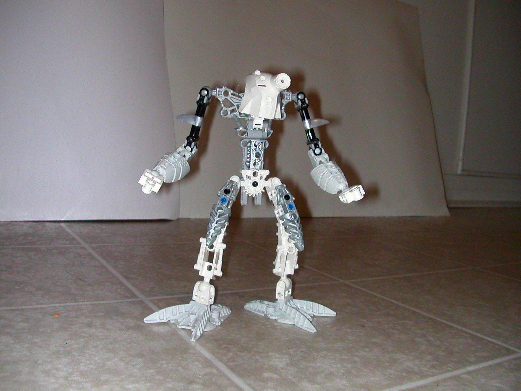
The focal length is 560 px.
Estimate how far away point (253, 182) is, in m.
0.406
